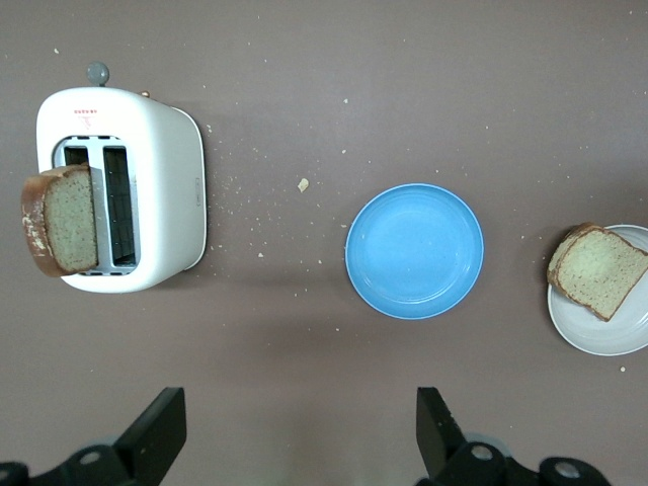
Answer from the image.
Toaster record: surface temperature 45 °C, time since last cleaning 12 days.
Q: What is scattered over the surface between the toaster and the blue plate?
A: Small pale crumbs
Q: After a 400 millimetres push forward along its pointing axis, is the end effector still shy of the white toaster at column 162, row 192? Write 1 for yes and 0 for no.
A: 0
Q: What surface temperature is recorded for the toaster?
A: 45 °C
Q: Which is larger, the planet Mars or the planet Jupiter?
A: Jupiter is larger
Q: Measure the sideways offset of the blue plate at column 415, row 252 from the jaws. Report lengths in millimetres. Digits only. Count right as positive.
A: +140
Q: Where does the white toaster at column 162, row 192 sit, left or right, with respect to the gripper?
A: left
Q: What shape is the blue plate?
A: The blue plate is round.
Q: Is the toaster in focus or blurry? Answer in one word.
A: Focused
